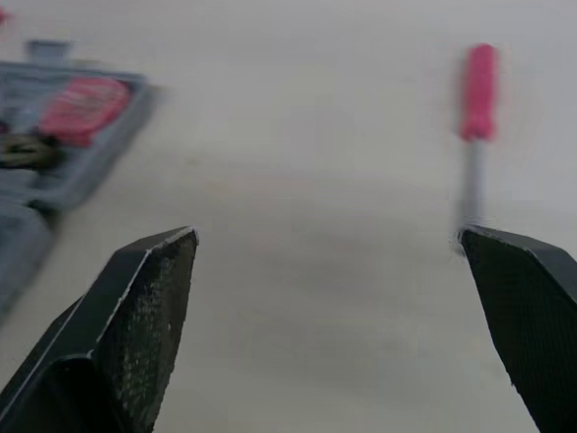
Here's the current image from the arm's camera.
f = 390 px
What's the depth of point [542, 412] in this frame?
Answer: 6.9 centimeters
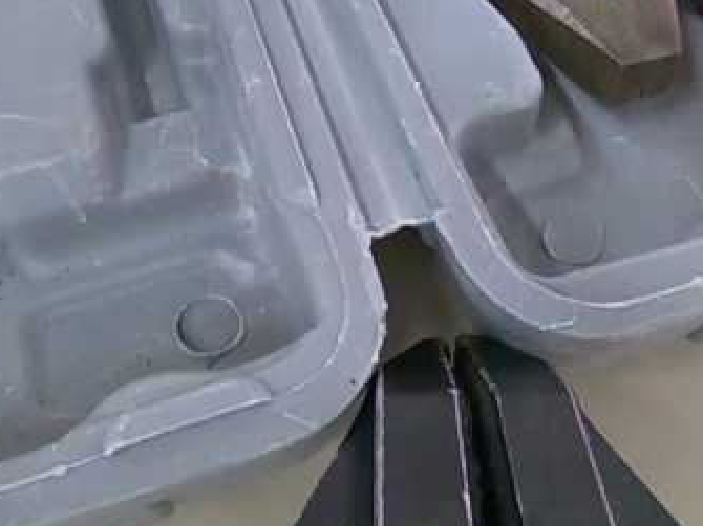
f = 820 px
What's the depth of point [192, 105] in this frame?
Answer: 10.9 centimeters
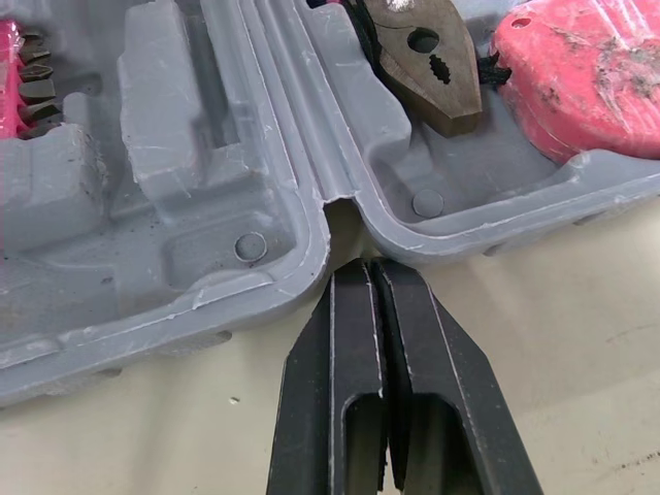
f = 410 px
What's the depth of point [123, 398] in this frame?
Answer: 9.4 centimeters
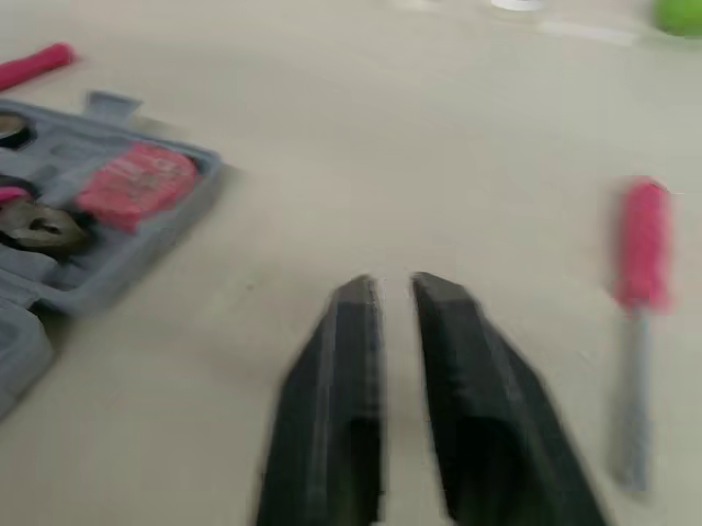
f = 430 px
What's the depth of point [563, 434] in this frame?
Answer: 6.2 centimeters
